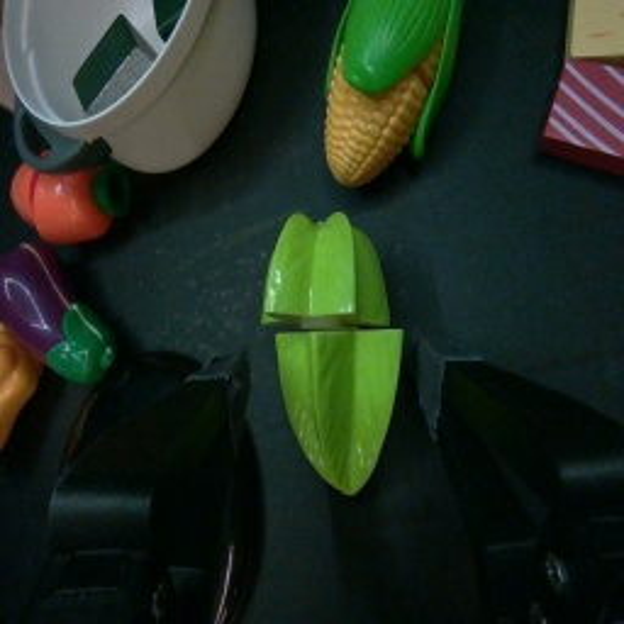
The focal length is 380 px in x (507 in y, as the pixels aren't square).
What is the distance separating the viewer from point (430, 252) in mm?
160

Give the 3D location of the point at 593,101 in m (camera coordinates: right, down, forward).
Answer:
(0.102, -0.057, 0.138)

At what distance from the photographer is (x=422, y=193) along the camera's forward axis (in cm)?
16.4

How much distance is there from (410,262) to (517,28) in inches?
3.39

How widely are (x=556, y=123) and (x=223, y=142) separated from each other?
15.3 centimetres

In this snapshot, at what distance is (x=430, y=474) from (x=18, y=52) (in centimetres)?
24.5

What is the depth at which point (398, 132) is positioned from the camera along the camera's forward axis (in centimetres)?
15.1

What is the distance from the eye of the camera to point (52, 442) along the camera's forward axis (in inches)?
8.53

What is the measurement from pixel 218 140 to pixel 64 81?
0.270 ft

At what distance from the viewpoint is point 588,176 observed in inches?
5.65

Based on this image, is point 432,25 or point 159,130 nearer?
point 432,25

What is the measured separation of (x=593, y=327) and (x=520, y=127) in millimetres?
65

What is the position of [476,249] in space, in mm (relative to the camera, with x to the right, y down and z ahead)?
(66, -18, 154)

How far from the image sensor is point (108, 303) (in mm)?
217

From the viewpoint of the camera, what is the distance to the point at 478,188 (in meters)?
0.157

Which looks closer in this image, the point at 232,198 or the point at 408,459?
the point at 408,459

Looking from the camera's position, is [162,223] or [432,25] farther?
[162,223]

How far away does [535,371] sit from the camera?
0.463 ft

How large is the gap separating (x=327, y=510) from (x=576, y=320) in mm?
111

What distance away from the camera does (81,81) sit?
0.629ft

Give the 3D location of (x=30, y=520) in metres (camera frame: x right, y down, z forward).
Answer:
(-0.162, 0.090, 0.217)
